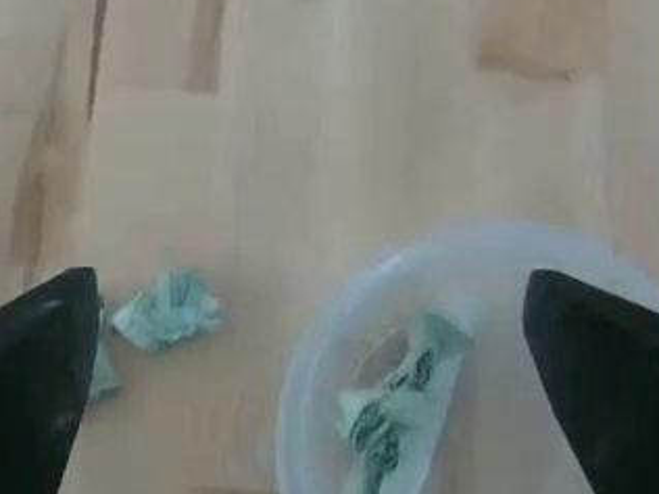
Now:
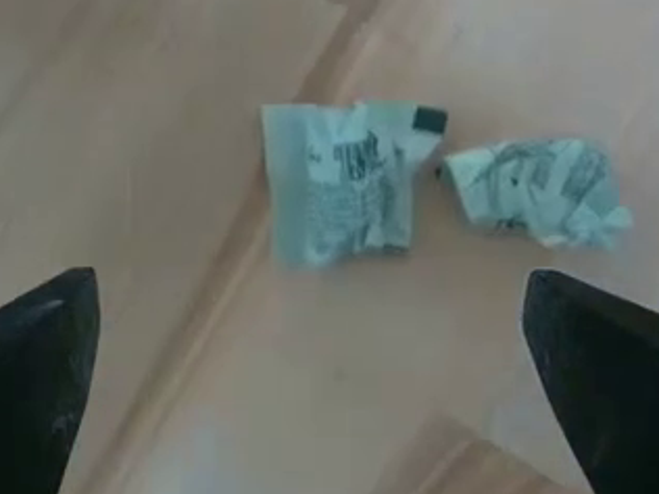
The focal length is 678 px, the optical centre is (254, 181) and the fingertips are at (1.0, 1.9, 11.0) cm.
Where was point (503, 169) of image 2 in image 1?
[139, 310]
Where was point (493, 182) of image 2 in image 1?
[139, 321]
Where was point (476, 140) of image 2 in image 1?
[125, 301]
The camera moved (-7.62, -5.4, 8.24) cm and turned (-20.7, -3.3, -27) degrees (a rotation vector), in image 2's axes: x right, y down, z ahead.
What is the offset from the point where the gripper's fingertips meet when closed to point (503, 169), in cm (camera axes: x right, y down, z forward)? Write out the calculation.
Same point in image 1: (139, 310)
Lens distortion: small
Without the rotation = (139, 310) rotated by (20.7, 3.3, 27) degrees = (188, 14)
Parallax in x = 188 − 503 = -315 px
Pixels from centre = 188 − 254 = -66 px
Depth = (focal length × move right − pixels from centre × move ahead) ÷ parallax = (678 × (-7.62) − (-66) × 8.24) ÷ (-315) = (-5166.36 − (-543.84)) ÷ (-315) = -4622.52 ÷ (-315) = 14.7 cm
Right of the camera = (x − centre x) × depth ÷ focal length = (503 − 254) × 14.7 ÷ 678 = 5.4 cm
Down from the camera = (y − centre y) × depth ÷ focal length = (169 − 181) × 14.7 ÷ 678 = -0.3 cm
From the fingertips = (right, down, depth) − fingertips = (5.4, -0.3, 14.7) − (1.0, 1.9, 11.0) = (4.4, -2.2, 3.7) cm
Between the fingers? no
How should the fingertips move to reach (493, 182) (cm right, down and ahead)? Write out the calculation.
Same point in image 1: (139, 321)
Lens distortion: small
Without the rotation = (139, 321) rotated by (20.7, 3.3, 27) degrees = (184, 24)
Parallax in x = 184 − 493 = -309 px
Pixels from centre = 184 − 254 = -70 px
Depth = (focal length × move right − pixels from centre × move ahead) ÷ parallax = (678 × (-7.62) − (-70) × 8.24) ÷ (-309) = (-5166.36 − (-576.8)) ÷ (-309) = -4589.56 ÷ (-309) = 14.9 cm
Right of the camera = (x − centre x) × depth ÷ focal length = (493 − 254) × 14.9 ÷ 678 = 5.3 cm
Down from the camera = (y − centre y) × depth ÷ focal length = (182 − 181) × 14.9 ÷ 678 = 0.0 cm
From the fingertips = (right, down, depth) − fingertips = (5.3, 0.0, 14.9) − (1.0, 1.9, 11.0) = (4.3, -1.9, 3.9) cm
Between the fingers? no
